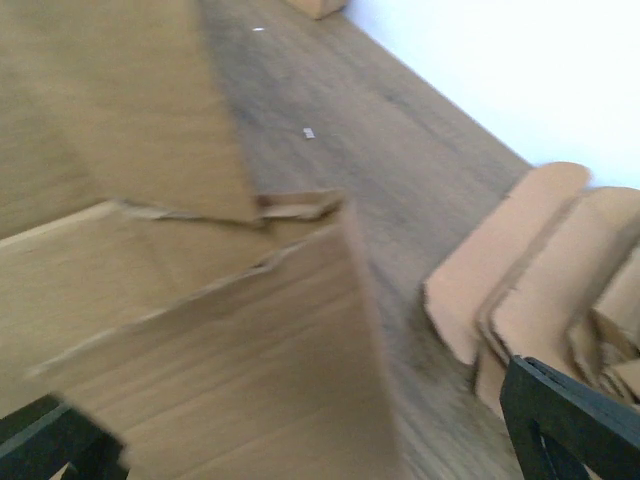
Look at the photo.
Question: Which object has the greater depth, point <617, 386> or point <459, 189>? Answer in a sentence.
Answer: Comparing point <459, 189> and point <617, 386>, the more distant object is point <459, 189>.

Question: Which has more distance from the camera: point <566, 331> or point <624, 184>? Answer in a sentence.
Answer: Of the pair point <624, 184> and point <566, 331>, the one farther out is point <624, 184>.

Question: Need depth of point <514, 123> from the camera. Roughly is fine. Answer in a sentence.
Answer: Point <514, 123> has a depth from the camera of 50 cm.

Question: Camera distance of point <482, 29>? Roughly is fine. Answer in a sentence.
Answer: The range from the camera to point <482, 29> is 48 cm.

